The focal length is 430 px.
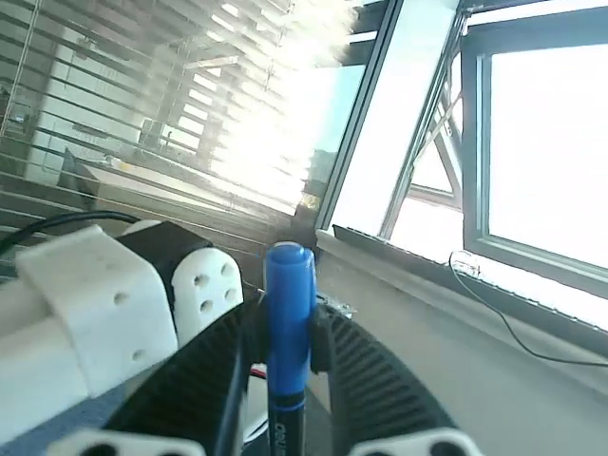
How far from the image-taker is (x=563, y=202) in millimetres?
763

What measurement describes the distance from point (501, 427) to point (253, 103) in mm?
525

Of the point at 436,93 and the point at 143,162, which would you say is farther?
the point at 436,93

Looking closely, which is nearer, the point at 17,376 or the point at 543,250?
the point at 17,376

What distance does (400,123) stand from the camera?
2.334 feet

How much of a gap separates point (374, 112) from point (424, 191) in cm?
49.0

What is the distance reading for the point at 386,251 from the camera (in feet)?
1.930

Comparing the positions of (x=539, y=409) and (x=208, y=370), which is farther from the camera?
(x=539, y=409)

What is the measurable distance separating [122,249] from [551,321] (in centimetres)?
42.1

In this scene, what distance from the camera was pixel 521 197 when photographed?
82.7 cm

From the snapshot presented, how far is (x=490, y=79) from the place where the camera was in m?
0.791

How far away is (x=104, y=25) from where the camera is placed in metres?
0.505

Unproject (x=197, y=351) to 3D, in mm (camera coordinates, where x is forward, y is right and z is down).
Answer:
(102, -28, 29)

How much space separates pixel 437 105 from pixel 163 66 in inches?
17.80

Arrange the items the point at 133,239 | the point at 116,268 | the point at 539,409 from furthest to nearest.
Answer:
the point at 539,409 → the point at 133,239 → the point at 116,268

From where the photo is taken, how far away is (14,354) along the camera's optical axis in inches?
4.41

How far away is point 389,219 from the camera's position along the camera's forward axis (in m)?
0.742

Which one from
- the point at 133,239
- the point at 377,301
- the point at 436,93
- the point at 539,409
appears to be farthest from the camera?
the point at 436,93

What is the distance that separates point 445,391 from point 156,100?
526 millimetres

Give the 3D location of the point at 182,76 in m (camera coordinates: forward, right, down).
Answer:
(0.570, -0.176, -0.201)

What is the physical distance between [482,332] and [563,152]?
1.340 feet

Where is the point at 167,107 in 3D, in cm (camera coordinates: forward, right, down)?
(56.9, -19.6, -16.0)

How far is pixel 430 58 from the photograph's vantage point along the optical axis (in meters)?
0.710
